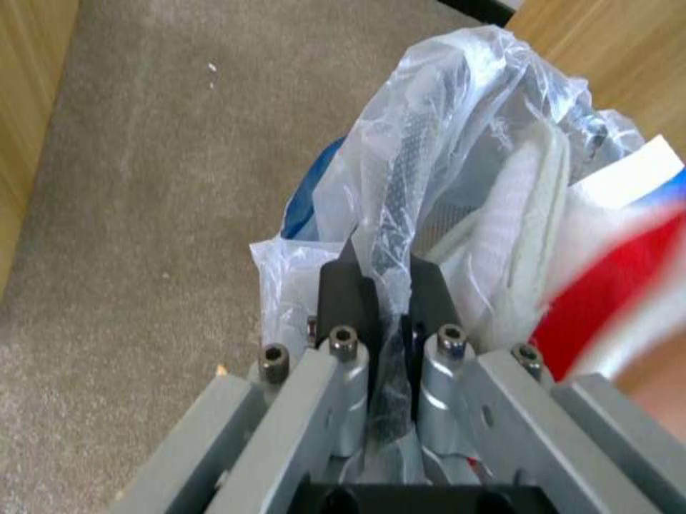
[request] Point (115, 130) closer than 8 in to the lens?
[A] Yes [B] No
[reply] B
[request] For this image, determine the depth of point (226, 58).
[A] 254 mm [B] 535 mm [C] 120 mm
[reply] B
